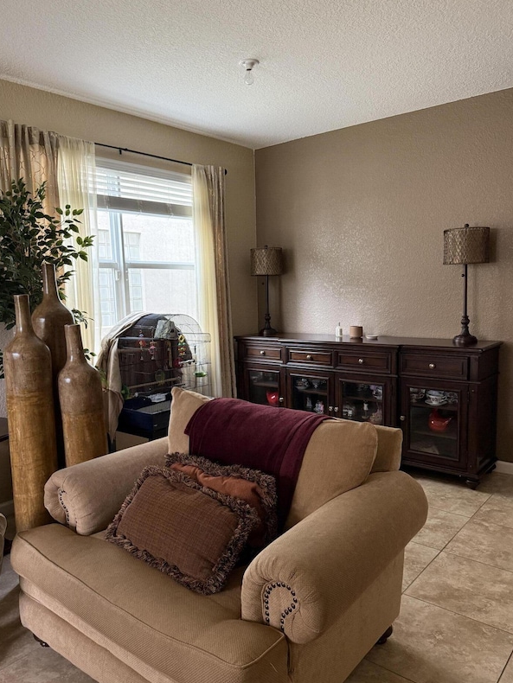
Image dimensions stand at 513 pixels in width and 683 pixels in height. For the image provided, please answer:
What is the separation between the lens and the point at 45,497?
2.08 m

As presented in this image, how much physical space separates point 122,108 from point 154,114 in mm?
258

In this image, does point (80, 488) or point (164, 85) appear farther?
point (164, 85)

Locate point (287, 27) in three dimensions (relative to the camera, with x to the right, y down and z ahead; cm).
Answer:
(15, -152, 260)

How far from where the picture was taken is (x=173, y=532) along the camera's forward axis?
1725 mm

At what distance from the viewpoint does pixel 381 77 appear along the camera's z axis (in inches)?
128

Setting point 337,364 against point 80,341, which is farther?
point 337,364

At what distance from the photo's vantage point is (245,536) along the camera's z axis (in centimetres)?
167

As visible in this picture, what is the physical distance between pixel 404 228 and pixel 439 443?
1.62 m

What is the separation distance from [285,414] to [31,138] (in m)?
2.40

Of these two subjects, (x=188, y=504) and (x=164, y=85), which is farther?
(x=164, y=85)

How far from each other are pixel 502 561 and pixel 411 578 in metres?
0.50

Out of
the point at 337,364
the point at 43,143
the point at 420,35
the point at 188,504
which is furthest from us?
the point at 337,364

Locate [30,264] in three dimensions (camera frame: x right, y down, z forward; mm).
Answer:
(-1211, -415, 2850)

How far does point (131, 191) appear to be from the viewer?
3895mm

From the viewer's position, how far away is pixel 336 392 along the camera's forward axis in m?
4.00

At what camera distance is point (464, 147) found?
375cm

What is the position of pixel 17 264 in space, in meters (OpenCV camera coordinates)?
(-1.26, -0.40, 2.80)

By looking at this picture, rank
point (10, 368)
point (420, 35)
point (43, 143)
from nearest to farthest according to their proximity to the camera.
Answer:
point (10, 368) → point (420, 35) → point (43, 143)

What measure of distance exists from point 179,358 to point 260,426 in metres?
1.72

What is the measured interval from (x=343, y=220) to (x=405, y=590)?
2930mm

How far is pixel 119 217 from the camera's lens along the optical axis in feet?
12.6

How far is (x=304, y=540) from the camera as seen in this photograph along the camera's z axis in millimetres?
1488
